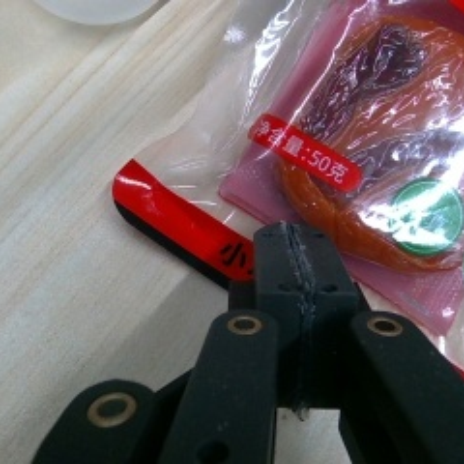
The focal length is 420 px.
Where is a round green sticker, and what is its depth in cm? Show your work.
Position in the image: (426, 221)
Opposite edges: (427, 178), (427, 254)
Apparent size = 254 − 178 = 76 px
Physical size ≈ 2.0 cm
Distance from the camera = focal length × physical size ÷ apparent size = 420 × 2.0 ÷ 76 = 11.1 cm
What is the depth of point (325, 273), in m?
0.082
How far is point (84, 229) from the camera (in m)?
0.114
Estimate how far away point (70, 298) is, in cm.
10.8
